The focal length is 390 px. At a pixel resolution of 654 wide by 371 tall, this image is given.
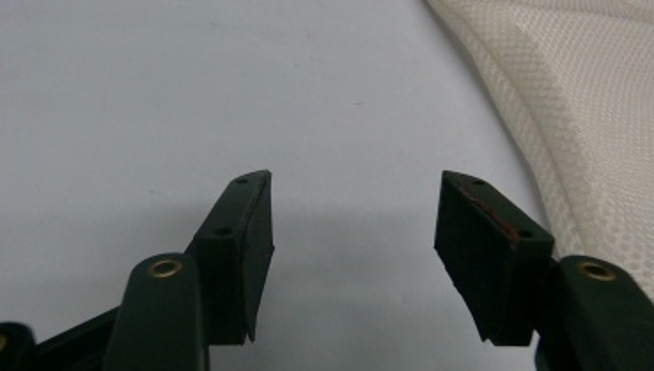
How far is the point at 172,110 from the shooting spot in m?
0.15

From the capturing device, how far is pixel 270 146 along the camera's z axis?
0.15 meters

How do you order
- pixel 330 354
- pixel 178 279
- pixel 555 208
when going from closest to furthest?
pixel 178 279
pixel 330 354
pixel 555 208

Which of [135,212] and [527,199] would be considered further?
[527,199]

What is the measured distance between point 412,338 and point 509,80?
133 millimetres

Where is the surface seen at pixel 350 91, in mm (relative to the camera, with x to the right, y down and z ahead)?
(10, -42, 174)

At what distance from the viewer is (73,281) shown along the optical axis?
106 mm

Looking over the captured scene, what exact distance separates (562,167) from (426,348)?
3.74 inches

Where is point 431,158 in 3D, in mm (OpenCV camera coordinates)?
(43, -11, 161)

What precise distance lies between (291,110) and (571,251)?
12.0cm

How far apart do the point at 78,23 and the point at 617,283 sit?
0.667 ft

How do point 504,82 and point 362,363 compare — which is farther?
point 504,82

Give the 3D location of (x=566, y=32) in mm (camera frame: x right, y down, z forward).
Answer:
(130, -83, 209)

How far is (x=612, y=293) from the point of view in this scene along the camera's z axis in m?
0.06

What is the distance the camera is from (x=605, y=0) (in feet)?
0.96

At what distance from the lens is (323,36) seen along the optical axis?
19.3cm

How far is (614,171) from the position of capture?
0.579 feet

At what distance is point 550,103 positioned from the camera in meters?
0.16

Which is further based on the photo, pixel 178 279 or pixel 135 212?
pixel 135 212

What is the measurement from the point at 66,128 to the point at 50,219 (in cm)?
3.6

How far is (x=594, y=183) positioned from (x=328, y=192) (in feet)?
0.35

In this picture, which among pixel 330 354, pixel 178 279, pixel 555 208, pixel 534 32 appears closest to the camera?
pixel 178 279

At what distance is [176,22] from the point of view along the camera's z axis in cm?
17.6
